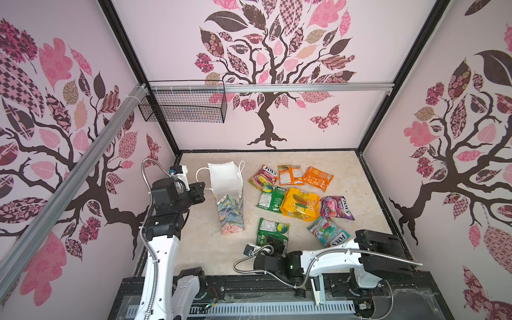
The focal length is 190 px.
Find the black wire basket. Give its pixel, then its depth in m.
(201, 104), 0.810 m
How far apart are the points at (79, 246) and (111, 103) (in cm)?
50.1
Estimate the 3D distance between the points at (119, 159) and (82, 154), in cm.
16.5
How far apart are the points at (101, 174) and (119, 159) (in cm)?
10.6
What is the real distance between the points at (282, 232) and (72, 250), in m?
0.723
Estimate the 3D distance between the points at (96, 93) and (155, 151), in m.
0.404
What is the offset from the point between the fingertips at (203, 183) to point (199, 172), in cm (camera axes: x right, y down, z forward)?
-0.1, -4.3, -3.7
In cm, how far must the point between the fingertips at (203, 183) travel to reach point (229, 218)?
19.3
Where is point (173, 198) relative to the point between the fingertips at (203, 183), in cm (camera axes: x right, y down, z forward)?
-2.5, 2.8, -19.4
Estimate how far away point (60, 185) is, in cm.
53.2
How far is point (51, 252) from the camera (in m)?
0.515
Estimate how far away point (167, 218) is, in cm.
50.3
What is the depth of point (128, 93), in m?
0.822
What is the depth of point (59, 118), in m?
0.536
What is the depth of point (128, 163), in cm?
81.8
